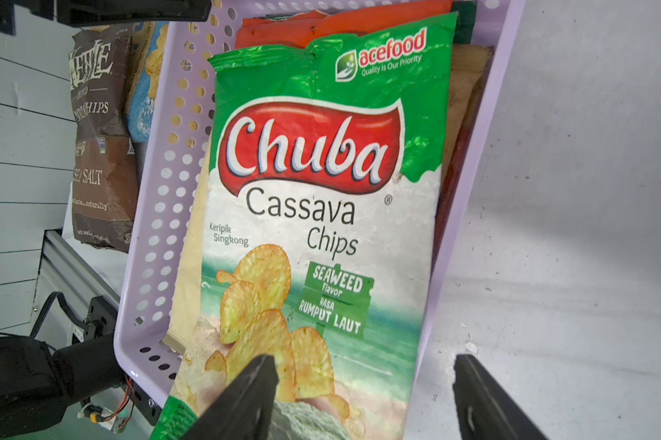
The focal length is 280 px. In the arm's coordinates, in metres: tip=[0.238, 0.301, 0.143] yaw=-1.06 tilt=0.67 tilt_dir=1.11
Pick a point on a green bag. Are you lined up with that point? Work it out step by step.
Green bag: at (329, 119)
Where the gripper would land if it went straight down: (409, 322)
Error right in the picture: about -0.052 m
Error up in the picture: about 0.110 m
Picture right, in the arm's axes = (cos(yaw), sin(yaw)) = (cos(-1.06), sin(-1.06)) = (0.489, -0.872)
Picture up, in the arm's axes = (-sin(yaw), cos(yaw)) = (0.872, 0.489)
Move = error right * picture right + error up * picture up = -0.052 * (0.489, -0.872) + 0.110 * (0.872, 0.489) = (0.070, 0.099) m
Target = tip + move = (0.238, 0.301) + (0.070, 0.099) = (0.308, 0.400) m
Distance to move = sqrt(0.070^2 + 0.099^2) = 0.121 m
Lined up (within 0.02 m)? 0.121 >= 0.02, so no
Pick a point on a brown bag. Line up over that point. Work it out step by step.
Brown bag: at (105, 193)
Where the gripper would land if it went straight down: (409, 322)
Error right in the picture: about -0.408 m
Error up in the picture: about 0.089 m
Picture right, in the arm's axes = (cos(yaw), sin(yaw)) = (cos(-1.06), sin(-1.06)) = (0.489, -0.872)
Picture up, in the arm's axes = (-sin(yaw), cos(yaw)) = (0.872, 0.489)
Move = error right * picture right + error up * picture up = -0.408 * (0.489, -0.872) + 0.089 * (0.872, 0.489) = (-0.122, 0.399) m
Target = tip + move = (0.238, 0.301) + (-0.122, 0.399) = (0.116, 0.700) m
Distance to move = sqrt((-0.122)^2 + 0.399^2) = 0.417 m
Lined up before the move (within 0.02 m)? 0.417 >= 0.02, so no
